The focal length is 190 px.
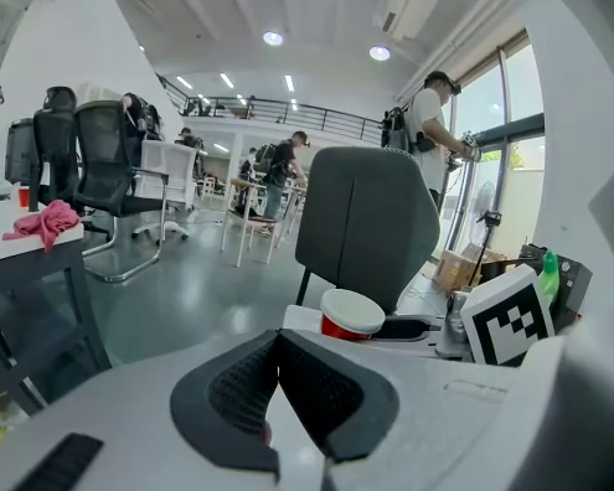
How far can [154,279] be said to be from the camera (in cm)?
92.0

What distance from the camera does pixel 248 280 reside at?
127.9cm

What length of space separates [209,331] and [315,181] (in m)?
0.783

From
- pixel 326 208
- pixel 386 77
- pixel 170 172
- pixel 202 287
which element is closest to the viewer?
pixel 326 208

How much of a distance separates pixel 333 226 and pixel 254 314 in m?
0.696

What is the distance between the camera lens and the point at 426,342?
15.1 centimetres

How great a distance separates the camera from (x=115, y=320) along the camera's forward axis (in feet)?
1.815

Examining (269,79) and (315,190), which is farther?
(269,79)

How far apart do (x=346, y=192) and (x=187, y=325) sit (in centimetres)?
86.5

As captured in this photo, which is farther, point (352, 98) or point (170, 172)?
point (352, 98)

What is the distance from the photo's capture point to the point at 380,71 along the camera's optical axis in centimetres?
405.3

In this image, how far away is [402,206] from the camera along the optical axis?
41.6 cm

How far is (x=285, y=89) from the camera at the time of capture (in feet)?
16.146

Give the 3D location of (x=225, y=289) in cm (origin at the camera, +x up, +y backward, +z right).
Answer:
(-28.4, -109.1, -50.8)

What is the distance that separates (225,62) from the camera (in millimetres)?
4106

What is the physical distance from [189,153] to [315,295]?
4.880 ft

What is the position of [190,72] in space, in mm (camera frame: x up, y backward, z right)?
(5939, -4095, -3773)

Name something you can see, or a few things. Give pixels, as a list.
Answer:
- cup [351, 315]
